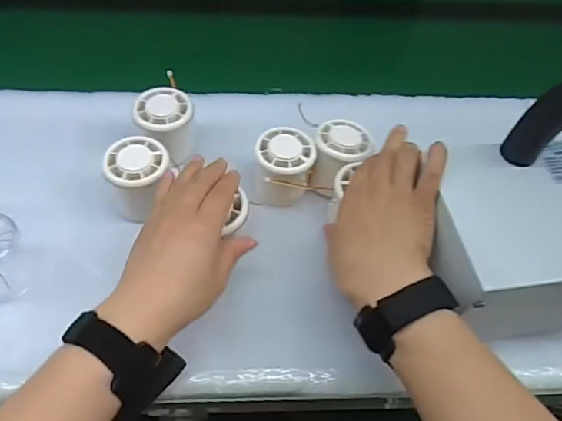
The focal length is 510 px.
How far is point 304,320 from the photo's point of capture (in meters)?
0.46

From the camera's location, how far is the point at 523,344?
48.4 centimetres

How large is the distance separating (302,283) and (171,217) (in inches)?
6.29

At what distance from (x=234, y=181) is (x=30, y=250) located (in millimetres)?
188

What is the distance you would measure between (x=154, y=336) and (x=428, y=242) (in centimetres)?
20.7

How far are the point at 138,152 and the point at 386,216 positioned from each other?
0.719ft

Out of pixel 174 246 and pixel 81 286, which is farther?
pixel 81 286

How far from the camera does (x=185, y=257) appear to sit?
35.1cm

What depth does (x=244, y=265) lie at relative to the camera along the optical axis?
1.563ft

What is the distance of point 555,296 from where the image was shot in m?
0.47

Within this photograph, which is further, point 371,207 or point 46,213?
point 46,213

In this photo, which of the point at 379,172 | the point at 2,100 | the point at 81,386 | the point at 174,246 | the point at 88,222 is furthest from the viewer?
the point at 2,100

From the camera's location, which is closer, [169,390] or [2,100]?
[169,390]

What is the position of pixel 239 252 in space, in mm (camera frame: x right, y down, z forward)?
(-33, 33, 404)

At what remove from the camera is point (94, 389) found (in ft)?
0.97

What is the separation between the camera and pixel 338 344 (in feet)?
1.48

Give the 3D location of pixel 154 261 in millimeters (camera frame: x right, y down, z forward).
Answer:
(-87, 35, 346)

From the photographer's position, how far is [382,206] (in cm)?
38.5

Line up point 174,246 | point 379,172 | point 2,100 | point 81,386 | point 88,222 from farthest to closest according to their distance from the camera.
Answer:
point 2,100
point 88,222
point 379,172
point 174,246
point 81,386

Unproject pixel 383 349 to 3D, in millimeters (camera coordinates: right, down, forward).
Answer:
(66, 91, 335)

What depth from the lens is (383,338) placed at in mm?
333

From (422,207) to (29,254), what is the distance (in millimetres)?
327

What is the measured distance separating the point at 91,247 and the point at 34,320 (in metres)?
0.08
